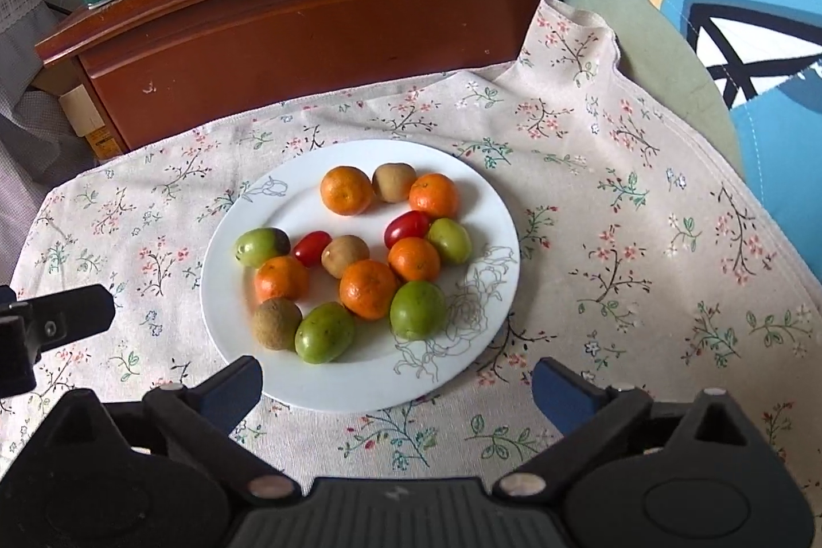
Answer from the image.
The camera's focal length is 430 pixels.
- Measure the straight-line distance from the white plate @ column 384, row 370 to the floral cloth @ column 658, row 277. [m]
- about 0.186 m
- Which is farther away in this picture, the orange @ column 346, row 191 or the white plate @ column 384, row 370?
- the orange
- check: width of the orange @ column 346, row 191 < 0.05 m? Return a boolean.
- true
